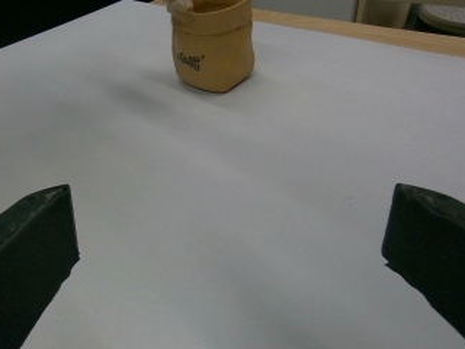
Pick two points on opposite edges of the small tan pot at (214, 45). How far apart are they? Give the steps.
Real span ~ 7.7 cm
Opposite edges: (172, 46), (252, 46)
Span in the image = 252 - 172 = 80 px
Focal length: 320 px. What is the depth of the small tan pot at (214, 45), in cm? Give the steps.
Depth = focal length * real span / span in the image = 320 * 7.7 / 80 = 30.8 cm
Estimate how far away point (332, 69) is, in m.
0.317
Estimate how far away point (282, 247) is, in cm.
17.8
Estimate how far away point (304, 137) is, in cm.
24.5
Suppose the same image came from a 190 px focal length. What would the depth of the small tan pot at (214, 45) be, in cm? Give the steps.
Depth = focal length * real span / span in the image = 190 * 7.7 / 80 = 18.3 cm
